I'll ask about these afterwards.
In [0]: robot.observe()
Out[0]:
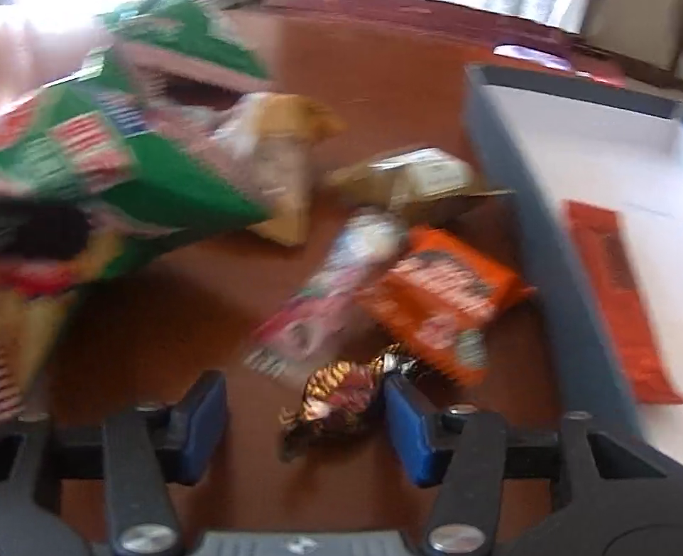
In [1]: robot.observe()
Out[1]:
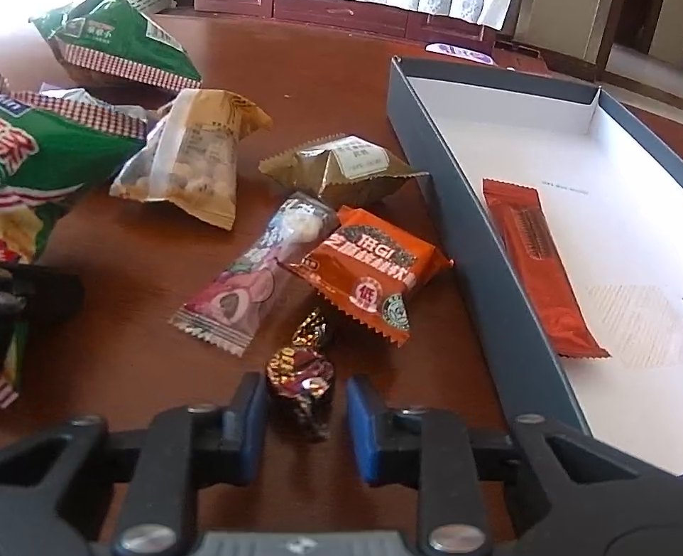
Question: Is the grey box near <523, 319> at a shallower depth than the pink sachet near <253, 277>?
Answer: Yes.

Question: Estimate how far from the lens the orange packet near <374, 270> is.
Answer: I'd estimate 19.9 cm.

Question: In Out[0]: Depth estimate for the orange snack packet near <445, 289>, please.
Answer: 18.6 cm.

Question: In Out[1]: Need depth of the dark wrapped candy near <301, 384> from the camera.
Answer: Roughly 16.9 cm from the viewpoint.

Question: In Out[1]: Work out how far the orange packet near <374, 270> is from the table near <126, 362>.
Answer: 9.9 cm

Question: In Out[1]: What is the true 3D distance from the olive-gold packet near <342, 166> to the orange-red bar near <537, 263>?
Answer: About 10.0 cm.

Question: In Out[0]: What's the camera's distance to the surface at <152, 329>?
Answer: Its depth is about 19.4 cm.

